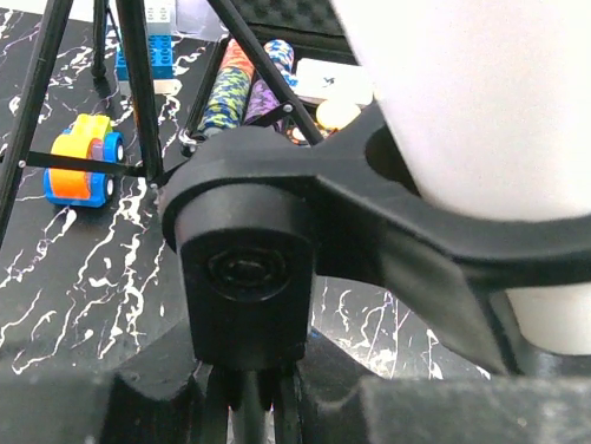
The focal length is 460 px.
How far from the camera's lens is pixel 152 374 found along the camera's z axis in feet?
0.244

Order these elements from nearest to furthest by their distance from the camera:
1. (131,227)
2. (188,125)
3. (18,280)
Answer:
(18,280) < (131,227) < (188,125)

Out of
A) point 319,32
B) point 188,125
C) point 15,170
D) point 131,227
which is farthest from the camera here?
point 319,32

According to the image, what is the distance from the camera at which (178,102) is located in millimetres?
543

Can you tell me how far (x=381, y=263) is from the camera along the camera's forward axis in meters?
0.075

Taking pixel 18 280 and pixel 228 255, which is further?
pixel 18 280

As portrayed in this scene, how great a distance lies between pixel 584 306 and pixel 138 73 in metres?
0.342

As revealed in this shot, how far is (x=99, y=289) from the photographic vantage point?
37.4cm

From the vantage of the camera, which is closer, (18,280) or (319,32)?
(18,280)

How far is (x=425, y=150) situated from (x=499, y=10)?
20 mm

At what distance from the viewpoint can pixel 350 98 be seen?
543mm

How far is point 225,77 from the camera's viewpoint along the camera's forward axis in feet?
1.661

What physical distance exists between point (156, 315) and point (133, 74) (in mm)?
189

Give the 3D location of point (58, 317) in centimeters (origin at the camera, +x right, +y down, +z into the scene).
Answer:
(-19.1, 7.6, 35.4)

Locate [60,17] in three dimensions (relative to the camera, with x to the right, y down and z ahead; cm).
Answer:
(-13.7, -11.9, 26.1)

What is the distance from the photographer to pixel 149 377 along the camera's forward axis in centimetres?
7.3

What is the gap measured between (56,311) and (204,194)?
0.348 meters

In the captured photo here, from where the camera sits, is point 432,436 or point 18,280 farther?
point 18,280

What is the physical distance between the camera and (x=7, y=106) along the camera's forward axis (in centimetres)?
50.2

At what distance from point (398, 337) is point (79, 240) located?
0.291 metres

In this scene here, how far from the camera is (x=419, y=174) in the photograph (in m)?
0.070

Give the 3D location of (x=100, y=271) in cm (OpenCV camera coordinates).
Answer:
(-16.8, 4.2, 38.5)

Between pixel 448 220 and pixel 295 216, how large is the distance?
0.069 ft
